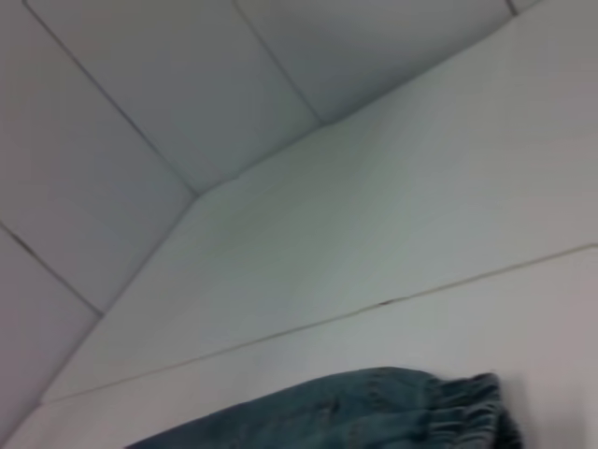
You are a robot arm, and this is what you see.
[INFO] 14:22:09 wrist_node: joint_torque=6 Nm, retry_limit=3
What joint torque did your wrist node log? 6 Nm
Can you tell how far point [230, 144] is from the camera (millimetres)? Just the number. 1218
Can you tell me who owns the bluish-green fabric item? No, I can't tell whose it is
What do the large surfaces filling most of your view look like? Plain, pale panels with thin seams
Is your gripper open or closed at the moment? I can't tell, because no gripper fingers are visible in this view.
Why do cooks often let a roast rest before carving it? Resting helps the meat hold on to its juices, so less runs out when it's cut.
